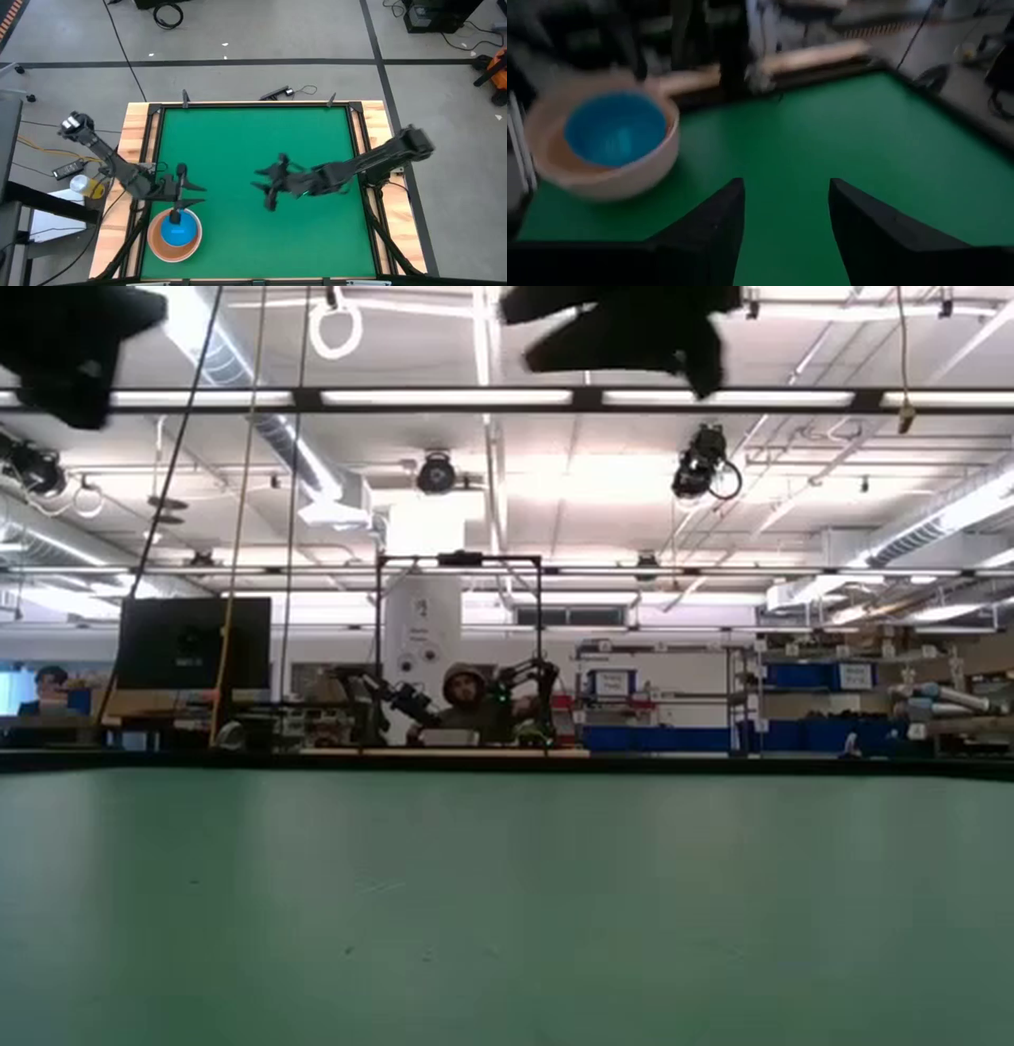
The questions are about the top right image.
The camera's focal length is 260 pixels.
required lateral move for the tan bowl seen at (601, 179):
left
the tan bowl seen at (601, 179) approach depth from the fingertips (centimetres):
16
